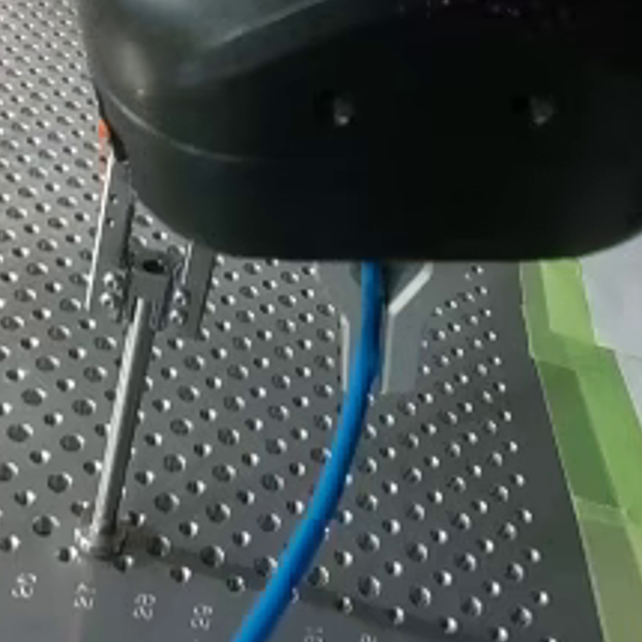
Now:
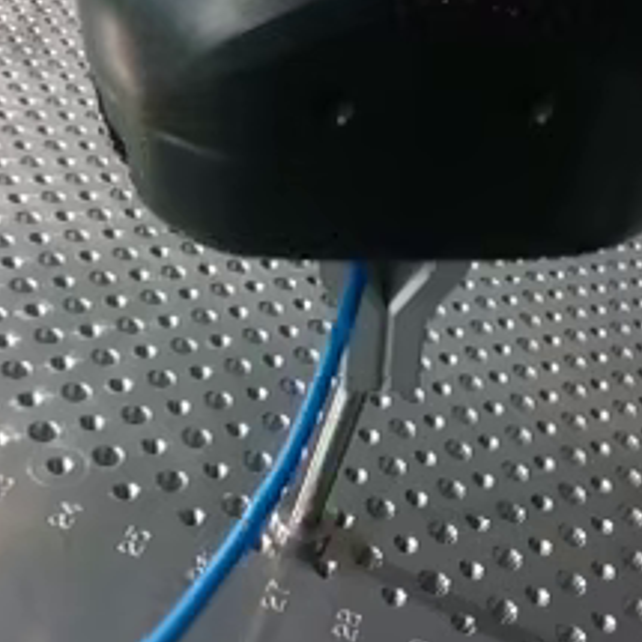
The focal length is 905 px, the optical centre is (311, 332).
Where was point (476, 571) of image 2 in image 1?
[245, 539]
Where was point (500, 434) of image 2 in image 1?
[263, 415]
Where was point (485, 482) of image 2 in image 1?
[251, 461]
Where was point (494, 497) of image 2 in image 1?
[259, 472]
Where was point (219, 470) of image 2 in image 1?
[27, 497]
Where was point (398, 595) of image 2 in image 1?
[184, 573]
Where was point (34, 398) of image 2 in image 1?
out of view
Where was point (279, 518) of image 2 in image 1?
[81, 530]
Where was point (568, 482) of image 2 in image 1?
[318, 446]
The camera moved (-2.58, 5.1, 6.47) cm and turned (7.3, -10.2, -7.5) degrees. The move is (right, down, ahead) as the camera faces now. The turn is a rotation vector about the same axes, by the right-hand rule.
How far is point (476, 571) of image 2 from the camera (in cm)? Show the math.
Match in image 1: (245, 539)
Lens distortion: small
Without the rotation = (245, 539) rotated by (-7.3, 10.2, 7.5) degrees = (372, 664)
Shift in x = 372 - 476 = -104 px
Pixels from centre = 372 - 311 = 61 px
Depth = (focal length * move right - pixels from centre * move ahead) / shift = (905 * (-2.58) - 61 * 6.47) / (-104) = (-2334.9 - 394.67) / (-104) = -2729.57 / (-104) = 26.2 cm
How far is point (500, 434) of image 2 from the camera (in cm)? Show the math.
Match in image 1: (263, 415)
Lens distortion: small
Without the rotation = (263, 415) rotated by (-7.3, 10.2, 7.5) degrees = (407, 538)
Shift in y = 538 - 434 = 104 px
Pixels from centre = 538 - 332 = 206 px
Depth = (focal length * move down - pixels from centre * move ahead) / shift = (905 * 5.1 - 206 * 6.47) / 104 = (4615.5 - 1332.82) / 104 = 3282.68 / 104 = 31.6 cm
